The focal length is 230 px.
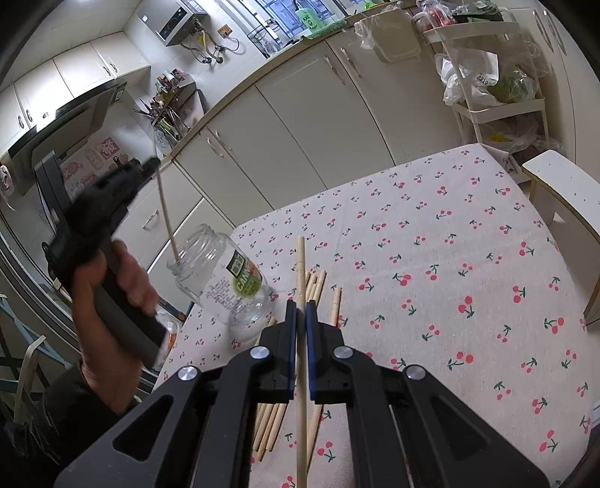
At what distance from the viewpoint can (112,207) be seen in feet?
0.510

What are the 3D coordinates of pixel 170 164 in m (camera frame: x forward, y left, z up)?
(1.207, 0.822, 0.546)

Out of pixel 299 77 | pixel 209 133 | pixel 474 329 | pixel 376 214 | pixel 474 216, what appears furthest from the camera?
pixel 209 133

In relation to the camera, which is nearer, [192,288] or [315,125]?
[192,288]

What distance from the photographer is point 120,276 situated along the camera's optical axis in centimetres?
15.2

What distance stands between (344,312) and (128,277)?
0.200m

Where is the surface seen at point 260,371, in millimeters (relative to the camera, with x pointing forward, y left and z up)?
(75, 15, -43)

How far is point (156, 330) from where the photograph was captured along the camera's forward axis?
16.3 centimetres

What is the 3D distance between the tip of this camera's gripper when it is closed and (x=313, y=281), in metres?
0.133

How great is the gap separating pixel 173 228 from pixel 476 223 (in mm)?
1367

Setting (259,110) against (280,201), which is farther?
(280,201)

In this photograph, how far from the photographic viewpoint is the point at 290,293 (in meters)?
0.274

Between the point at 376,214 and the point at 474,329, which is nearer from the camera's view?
the point at 474,329

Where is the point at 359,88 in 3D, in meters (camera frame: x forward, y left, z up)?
(0.729, -0.226, 0.645)

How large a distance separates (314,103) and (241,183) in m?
0.645

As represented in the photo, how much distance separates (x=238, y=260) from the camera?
0.244 m

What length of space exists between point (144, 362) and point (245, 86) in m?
1.087

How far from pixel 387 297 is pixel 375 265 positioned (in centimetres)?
4.3

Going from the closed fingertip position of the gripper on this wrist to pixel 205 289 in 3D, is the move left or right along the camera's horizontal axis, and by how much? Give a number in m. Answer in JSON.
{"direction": "left", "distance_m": 0.101}

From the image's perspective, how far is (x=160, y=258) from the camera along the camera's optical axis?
109.4cm

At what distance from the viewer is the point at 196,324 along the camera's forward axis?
336 mm

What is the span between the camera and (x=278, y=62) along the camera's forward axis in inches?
28.20

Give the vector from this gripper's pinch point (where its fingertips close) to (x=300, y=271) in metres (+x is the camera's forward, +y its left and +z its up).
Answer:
(0.016, 0.002, 0.024)

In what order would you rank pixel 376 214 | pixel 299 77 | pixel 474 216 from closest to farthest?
pixel 474 216
pixel 376 214
pixel 299 77

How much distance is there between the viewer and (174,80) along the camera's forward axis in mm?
1164

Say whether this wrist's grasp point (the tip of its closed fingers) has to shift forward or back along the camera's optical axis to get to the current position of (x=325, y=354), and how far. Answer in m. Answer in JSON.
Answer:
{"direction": "back", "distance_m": 0.048}

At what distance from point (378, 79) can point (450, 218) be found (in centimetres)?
79.1
